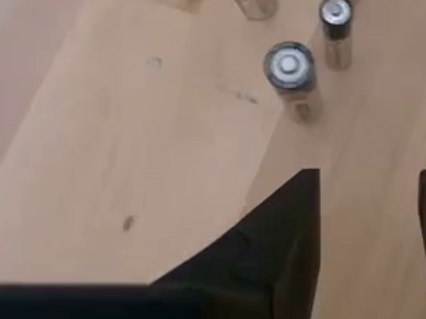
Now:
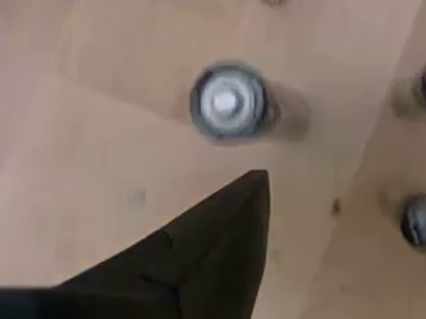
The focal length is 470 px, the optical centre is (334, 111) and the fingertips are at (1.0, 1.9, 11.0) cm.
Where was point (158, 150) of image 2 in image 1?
[168, 31]
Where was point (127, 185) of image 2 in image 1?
[147, 55]
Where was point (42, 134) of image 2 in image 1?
[88, 24]
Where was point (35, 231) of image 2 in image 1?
[79, 92]
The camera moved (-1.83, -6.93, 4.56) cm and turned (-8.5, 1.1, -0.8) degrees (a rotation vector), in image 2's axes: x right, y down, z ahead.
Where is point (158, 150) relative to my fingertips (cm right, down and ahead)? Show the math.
In image 1: (168, 31)
Lens distortion: small
With the camera's turn undone = (168, 31) rotated by (8.5, -1.1, 0.8) degrees = (153, -47)
Disparity in y = -47 - 150 = -197 px
Pixels from centre = -47 - 111 = -158 px
Depth = (focal length · move down - pixels from centre · move ahead) / disparity = (470 · (-6.93) - (-158) · 4.56) / (-197) = (-3257.1 - (-720.48)) / (-197) = -2536.62 / (-197) = 12.9 cm
Right of the camera = (x - centre x) · depth / focal length = (158 - 334) · 12.9 / 470 = -4.8 cm
Down from the camera = (y - centre y) · depth / focal length = (150 - 111) · 12.9 / 470 = 1.1 cm
Offset = (right, down, depth) - fingertips = (-4.8, 1.1, 12.9) - (1.0, 1.9, 11.0) = (-5.8, -0.8, 1.9) cm
If I closed now, would that point be between the fingertips? no
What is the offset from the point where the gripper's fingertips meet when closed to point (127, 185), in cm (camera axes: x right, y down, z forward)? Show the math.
In image 1: (147, 55)
Lens distortion: small
With the camera's turn undone = (147, 55) rotated by (8.5, -1.1, 0.8) degrees = (132, -21)
Disparity in y = -21 - 185 = -206 px
Pixels from centre = -21 - 111 = -132 px
Depth = (focal length · move down - pixels from centre · move ahead) / disparity = (470 · (-6.93) - (-132) · 4.56) / (-206) = (-3257.1 - (-601.92)) / (-206) = -2655.18 / (-206) = 12.9 cm
Right of the camera = (x - centre x) · depth / focal length = (127 - 334) · 12.9 / 470 = -5.7 cm
Down from the camera = (y - centre y) · depth / focal length = (185 - 111) · 12.9 / 470 = 2.0 cm
Offset = (right, down, depth) - fingertips = (-5.7, 2.0, 12.9) - (1.0, 1.9, 11.0) = (-6.7, 0.1, 1.9) cm
If I closed now, would that point be between the fingertips? no
